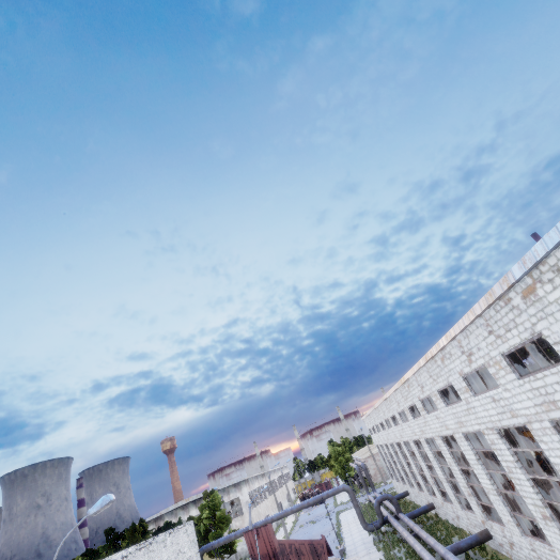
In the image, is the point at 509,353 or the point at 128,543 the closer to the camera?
the point at 509,353

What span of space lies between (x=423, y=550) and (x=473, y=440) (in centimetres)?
903

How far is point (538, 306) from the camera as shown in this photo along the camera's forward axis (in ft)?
35.0

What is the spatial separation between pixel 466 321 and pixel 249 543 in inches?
1031

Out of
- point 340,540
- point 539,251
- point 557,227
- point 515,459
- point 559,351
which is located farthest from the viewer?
point 340,540

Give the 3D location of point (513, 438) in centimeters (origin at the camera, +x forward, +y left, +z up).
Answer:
(1672, -1112, -752)

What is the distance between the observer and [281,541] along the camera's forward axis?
27.6 m

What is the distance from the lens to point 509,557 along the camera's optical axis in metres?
21.0

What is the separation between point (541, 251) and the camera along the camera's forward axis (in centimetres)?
936

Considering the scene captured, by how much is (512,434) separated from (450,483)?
13.1 meters

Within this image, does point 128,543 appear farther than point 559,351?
Yes

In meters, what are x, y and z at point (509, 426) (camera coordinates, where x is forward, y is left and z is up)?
(15.42, -10.09, -6.43)

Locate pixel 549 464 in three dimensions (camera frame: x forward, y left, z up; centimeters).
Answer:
(3359, -2573, -1749)

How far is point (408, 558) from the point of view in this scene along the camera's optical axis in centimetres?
2689

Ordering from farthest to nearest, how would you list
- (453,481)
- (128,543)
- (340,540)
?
(128,543)
(340,540)
(453,481)

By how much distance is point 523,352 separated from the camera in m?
41.4

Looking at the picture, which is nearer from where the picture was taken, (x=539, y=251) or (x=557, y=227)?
(x=557, y=227)

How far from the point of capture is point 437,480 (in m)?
31.5

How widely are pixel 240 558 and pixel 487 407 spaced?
176ft

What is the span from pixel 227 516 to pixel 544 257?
1793 inches

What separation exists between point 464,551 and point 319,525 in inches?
1563

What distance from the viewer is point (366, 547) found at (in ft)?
113

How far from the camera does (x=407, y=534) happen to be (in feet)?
91.8
